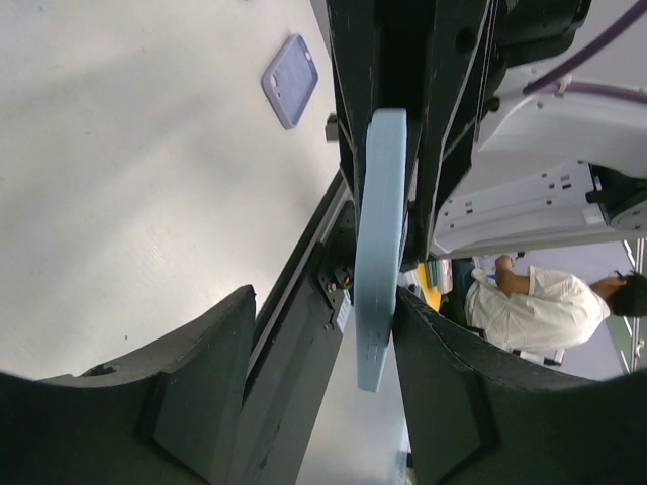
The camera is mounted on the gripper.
Answer this for the image: pixel (383, 172) closer to the camera than pixel (589, 89)?
Options: No | Yes
Yes
Answer this for the image: pixel (241, 126) closer to the camera than pixel (38, 313)?
Options: No | Yes
No
Answer this for the image: pixel (489, 237) closer to the camera than pixel (539, 342)?
Options: Yes | No
Yes
Please report the distance between the lens and pixel (407, 314).
Options: 0.065 m | 0.119 m
0.119 m
Please determine how far apart pixel (241, 126) and pixel (539, 342) are.
Options: 9.788 m | 5.859 m | 3.507 m | 2.099 m
2.099 m
How distant is pixel (489, 237) from pixel (383, 172)?
Options: 0.201 m | 0.286 m | 0.407 m
0.407 m
